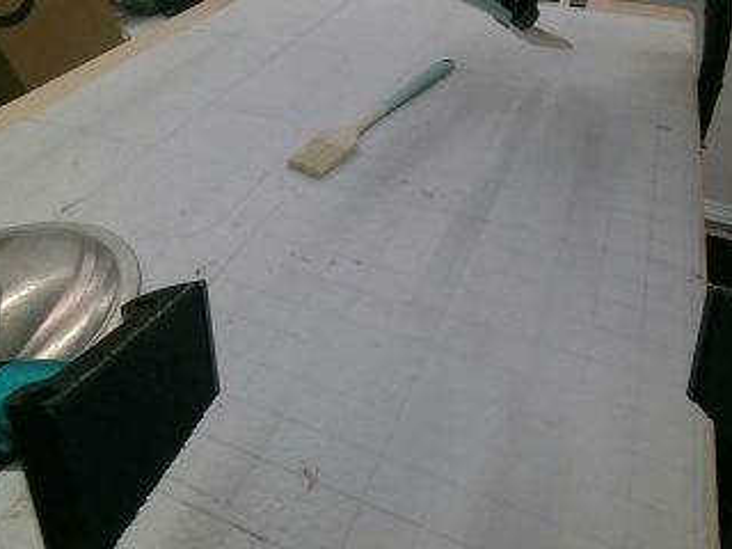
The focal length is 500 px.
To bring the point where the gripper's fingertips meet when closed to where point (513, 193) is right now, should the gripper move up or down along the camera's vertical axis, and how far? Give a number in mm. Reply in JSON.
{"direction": "up", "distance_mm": 60}

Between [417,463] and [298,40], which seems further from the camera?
[298,40]

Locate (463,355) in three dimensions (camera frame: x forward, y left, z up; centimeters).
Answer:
(23.3, -4.6, -3.9)

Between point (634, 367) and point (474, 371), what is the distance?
7.5cm

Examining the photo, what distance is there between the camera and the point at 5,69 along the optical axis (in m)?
1.544

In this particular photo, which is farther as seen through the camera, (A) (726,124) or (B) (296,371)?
(A) (726,124)

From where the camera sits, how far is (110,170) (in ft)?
1.183

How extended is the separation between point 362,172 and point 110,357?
0.937 ft

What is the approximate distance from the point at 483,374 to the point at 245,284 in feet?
0.442

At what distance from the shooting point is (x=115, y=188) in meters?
0.346

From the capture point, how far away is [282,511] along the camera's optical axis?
19.1 cm

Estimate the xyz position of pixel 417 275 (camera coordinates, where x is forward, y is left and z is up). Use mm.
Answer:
(271, -28, -1)

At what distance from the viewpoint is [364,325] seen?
0.819 ft

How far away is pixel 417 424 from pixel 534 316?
0.274 feet

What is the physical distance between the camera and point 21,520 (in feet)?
0.649

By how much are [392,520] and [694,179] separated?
290 mm

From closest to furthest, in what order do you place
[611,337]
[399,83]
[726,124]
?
[611,337] → [399,83] → [726,124]

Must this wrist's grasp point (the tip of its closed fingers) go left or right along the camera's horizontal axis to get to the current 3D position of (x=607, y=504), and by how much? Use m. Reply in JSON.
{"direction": "right", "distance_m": 0.074}

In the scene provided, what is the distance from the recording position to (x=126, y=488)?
0.071m

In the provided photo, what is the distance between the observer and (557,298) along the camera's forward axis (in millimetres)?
252

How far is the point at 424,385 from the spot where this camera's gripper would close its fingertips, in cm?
11.9

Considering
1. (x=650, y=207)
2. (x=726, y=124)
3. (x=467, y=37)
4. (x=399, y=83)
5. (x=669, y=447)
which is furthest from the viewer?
(x=726, y=124)

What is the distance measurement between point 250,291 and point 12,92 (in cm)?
177.5

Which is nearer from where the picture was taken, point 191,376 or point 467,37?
point 191,376

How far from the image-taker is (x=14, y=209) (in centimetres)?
33.6

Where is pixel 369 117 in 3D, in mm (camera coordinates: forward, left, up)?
(382, -3, 120)

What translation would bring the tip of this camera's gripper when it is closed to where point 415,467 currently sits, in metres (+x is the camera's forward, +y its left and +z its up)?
(0.086, -0.002, -0.070)
